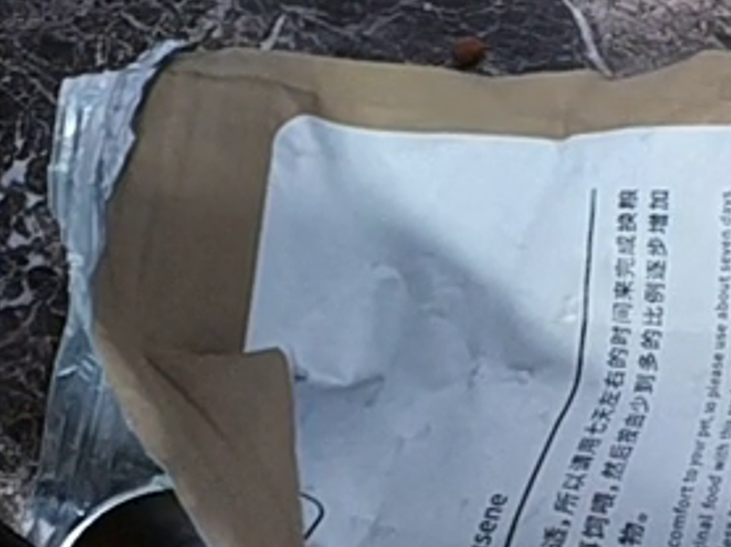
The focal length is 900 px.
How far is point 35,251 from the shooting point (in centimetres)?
26.0

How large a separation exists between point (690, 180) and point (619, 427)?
39 mm

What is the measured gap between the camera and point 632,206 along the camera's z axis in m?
0.136

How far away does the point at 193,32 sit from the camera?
0.893 feet

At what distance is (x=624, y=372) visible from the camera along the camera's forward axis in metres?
0.131

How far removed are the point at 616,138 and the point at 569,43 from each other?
0.124 meters

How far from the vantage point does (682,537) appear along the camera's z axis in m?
0.120

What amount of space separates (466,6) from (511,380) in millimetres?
157

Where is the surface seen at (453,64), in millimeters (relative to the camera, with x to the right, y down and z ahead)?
(26, -60, 257)

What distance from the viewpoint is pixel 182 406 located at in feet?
0.396

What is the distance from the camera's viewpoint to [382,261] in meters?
0.149

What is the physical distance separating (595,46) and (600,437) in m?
0.157

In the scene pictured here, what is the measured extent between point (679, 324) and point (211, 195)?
0.250 feet

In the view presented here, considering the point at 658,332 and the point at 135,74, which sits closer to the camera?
the point at 658,332

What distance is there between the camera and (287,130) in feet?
0.508

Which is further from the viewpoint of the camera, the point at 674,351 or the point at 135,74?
the point at 135,74

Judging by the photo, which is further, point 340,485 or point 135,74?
point 135,74

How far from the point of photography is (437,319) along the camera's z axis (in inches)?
5.69

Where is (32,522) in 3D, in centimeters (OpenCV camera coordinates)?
(-8.5, 6.7, 21.9)

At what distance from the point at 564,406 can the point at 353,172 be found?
53 millimetres

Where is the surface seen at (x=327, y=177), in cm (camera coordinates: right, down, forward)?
(-0.6, -1.6, 15.3)
